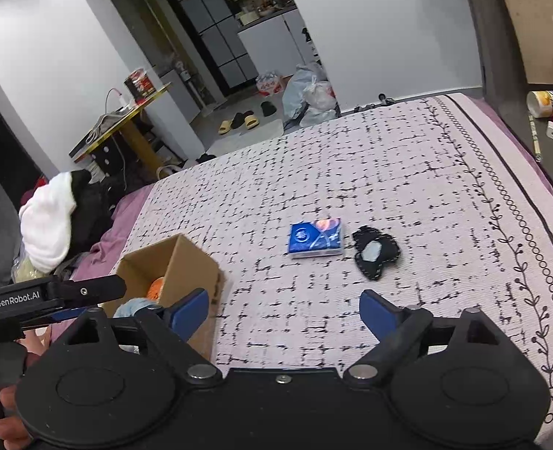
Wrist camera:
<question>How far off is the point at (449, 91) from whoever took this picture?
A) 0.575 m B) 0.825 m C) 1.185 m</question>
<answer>C</answer>
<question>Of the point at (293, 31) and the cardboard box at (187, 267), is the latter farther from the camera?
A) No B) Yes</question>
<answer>A</answer>
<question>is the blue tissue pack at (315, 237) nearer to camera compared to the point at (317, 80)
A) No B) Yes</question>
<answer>B</answer>
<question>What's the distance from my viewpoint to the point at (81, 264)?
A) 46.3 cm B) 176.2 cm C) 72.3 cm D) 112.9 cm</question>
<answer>C</answer>
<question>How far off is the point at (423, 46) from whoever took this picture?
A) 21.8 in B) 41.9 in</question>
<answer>B</answer>
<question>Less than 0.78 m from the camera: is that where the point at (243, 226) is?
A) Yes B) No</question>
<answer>A</answer>
